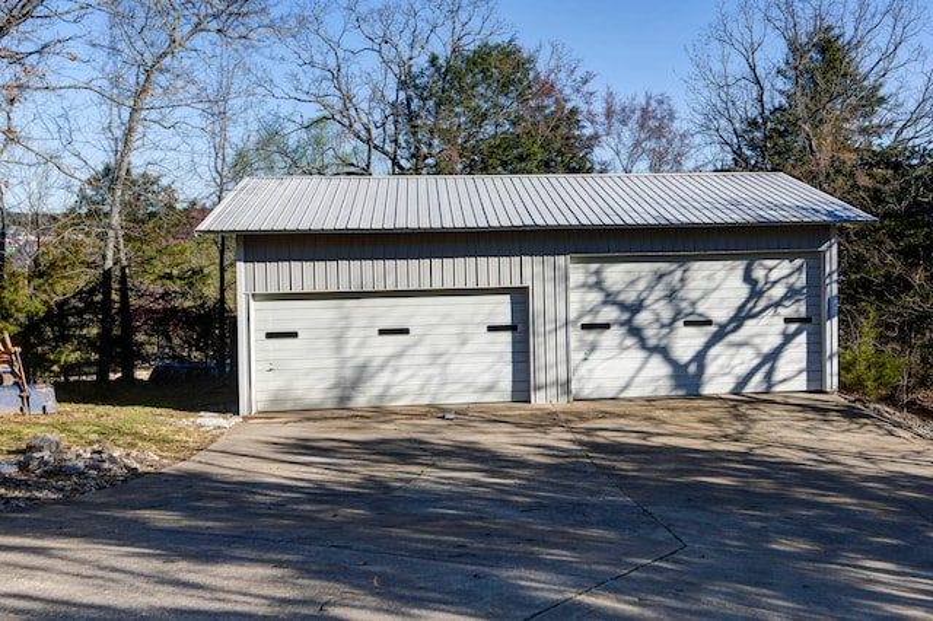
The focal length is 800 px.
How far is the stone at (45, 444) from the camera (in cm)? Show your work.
Edges: (25, 445), (61, 443)
Actual size ≈ 38.9 cm
Size in the image = √((61 - 25)² + (445 - 443)²) = 36 px
Depth = focal length × actual size / size in the image = 800 × 38.9 / 36 = 864.4 cm
